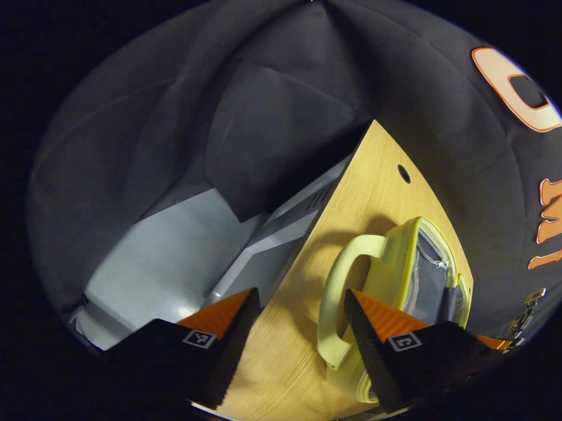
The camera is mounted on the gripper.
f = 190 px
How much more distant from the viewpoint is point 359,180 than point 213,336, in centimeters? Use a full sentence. The extra depth of point 359,180 over point 213,336 is 20.1 centimeters.
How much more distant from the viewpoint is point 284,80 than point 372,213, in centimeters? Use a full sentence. The extra depth of point 284,80 over point 372,213 is 12.1 centimeters.
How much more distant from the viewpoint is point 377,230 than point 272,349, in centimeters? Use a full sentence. The extra depth of point 377,230 over point 272,349 is 12.4 centimeters.
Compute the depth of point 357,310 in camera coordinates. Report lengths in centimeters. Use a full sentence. In camera coordinates, point 357,310 has a depth of 10.1 centimeters.
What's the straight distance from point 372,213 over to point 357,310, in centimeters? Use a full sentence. Between point 372,213 and point 357,310, the distance is 18.9 centimeters.
